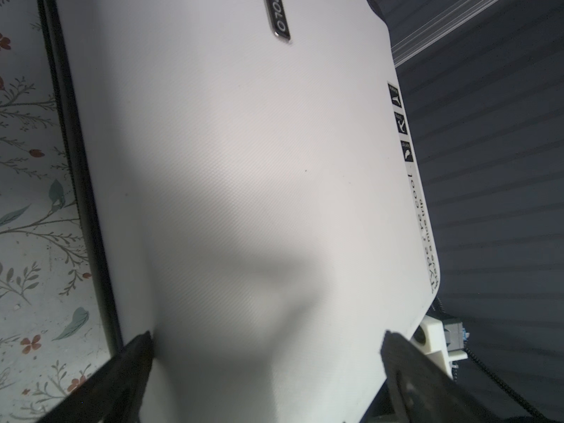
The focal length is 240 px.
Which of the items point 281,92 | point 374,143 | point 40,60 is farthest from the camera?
point 40,60

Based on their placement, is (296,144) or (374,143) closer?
(296,144)

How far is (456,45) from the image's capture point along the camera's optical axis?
60.7 cm

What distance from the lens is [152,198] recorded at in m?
0.086

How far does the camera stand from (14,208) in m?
0.187

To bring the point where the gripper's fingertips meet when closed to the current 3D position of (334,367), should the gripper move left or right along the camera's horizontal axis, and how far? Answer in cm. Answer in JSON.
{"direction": "right", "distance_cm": 3.4}

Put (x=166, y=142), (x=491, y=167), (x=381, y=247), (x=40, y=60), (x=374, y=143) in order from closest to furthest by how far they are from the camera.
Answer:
(x=166, y=142), (x=381, y=247), (x=374, y=143), (x=40, y=60), (x=491, y=167)

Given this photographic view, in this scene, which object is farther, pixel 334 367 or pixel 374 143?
pixel 374 143

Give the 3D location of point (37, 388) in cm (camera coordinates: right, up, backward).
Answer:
(-19.4, -13.2, -17.5)

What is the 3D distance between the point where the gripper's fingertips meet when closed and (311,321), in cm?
3.3

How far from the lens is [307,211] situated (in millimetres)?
122

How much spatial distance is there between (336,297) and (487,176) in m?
0.647

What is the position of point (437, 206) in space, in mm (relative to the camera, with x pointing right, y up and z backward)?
(410, 13, -655)

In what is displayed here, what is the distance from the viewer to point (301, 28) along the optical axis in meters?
0.148

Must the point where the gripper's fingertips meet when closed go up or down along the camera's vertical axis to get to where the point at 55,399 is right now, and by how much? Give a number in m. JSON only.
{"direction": "down", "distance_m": 0.092}

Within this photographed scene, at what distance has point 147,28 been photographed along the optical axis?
87mm

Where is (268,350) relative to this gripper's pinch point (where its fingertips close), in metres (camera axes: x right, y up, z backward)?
(0.001, -0.005, -0.007)

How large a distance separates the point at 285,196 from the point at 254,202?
18 mm

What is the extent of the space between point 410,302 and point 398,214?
6.9cm

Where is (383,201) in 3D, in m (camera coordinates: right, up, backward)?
(0.079, 0.007, -0.191)

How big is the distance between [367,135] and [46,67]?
1.032 feet

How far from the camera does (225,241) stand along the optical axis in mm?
92

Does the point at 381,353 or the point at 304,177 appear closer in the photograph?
the point at 381,353

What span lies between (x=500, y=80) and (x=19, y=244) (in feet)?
2.793

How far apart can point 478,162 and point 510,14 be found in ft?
0.956

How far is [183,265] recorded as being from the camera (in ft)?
0.288

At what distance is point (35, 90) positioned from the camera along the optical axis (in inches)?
8.39
